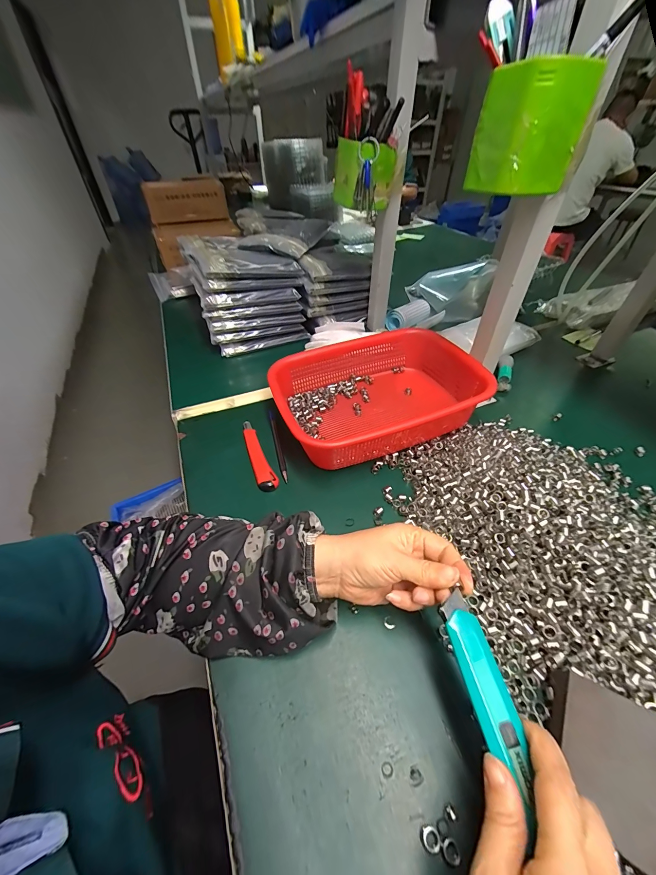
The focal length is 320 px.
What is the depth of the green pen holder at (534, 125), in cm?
28.1
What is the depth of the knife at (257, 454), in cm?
43.4
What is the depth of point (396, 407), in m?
0.43
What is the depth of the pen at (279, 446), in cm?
44.8
